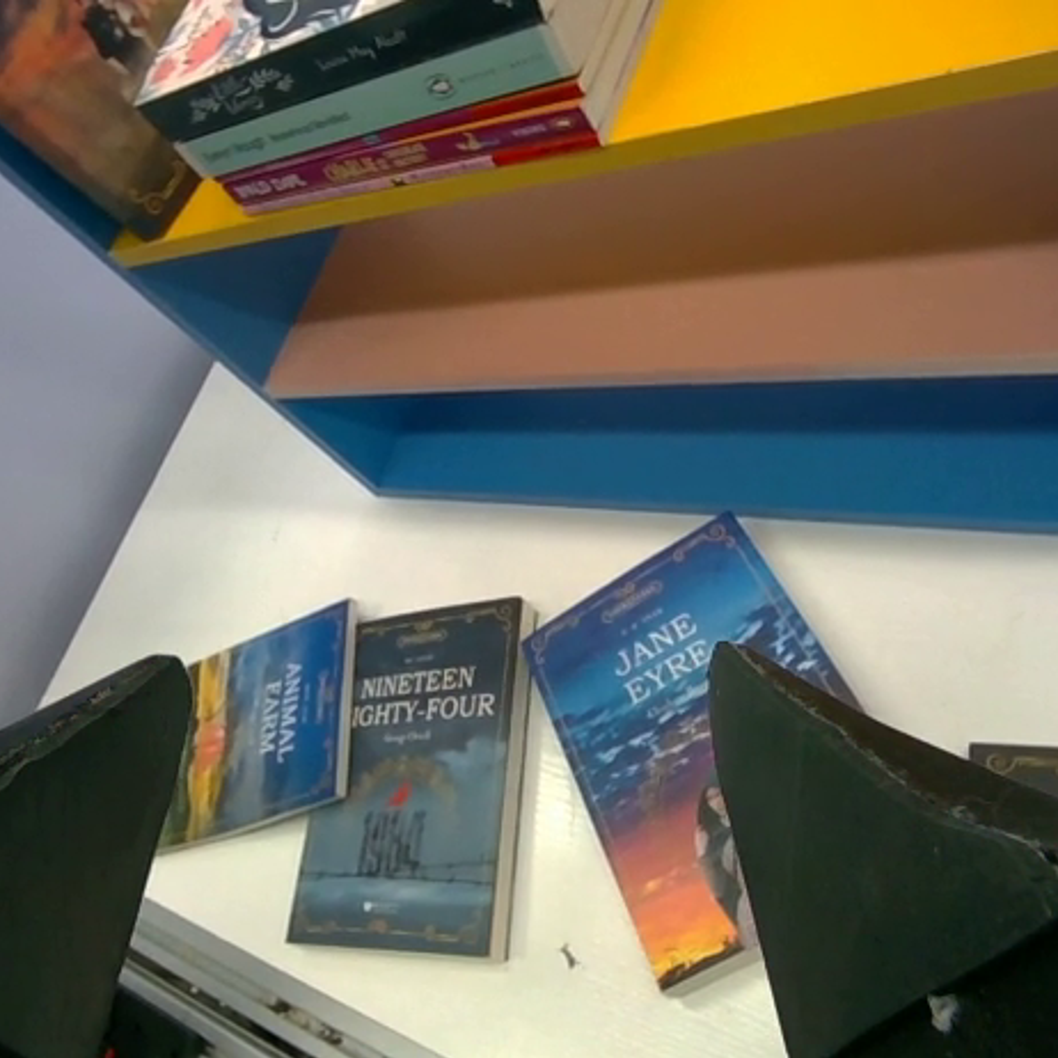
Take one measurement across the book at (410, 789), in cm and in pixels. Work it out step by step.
Real span ≈ 20.4 cm
Edges: (397, 949), (426, 611)
Span in pixels = √((426 - 397)² + (949 - 611)²) = 339 px
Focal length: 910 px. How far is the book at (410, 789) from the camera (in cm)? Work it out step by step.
Distance from the camera = focal length × real span / span in pixels = 910 × 20.4 / 339 = 54.8 cm
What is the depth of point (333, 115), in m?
0.35
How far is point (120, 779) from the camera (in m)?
0.12
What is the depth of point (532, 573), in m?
0.59
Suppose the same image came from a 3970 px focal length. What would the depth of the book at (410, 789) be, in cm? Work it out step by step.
Distance from the camera = focal length × real span / span in pixels = 3970 × 20.4 / 339 = 238.9 cm
